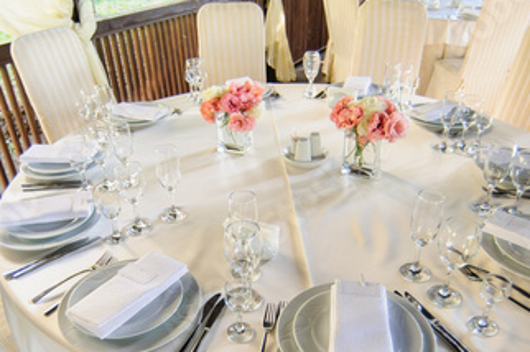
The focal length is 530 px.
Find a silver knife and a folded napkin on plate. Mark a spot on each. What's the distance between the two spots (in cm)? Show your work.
Silver knife: at (51, 257), depth ≈ 106.2 cm
Folded napkin on plate: at (125, 293), depth ≈ 89.4 cm
Gap across the image ≈ 20.7 cm
Depth gap = 106.2 - 89.4 = 16.8 cm
Total distance = √(gap across the image² + depth gap²) = √(20.7² + 16.8²) = 26.7 cm
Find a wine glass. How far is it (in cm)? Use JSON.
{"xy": [423, 231], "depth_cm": 99.8}
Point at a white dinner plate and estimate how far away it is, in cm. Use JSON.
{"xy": [316, 342], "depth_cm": 84.3}
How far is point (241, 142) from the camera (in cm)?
145.1
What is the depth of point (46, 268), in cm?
103.7
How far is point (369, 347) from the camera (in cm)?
80.5
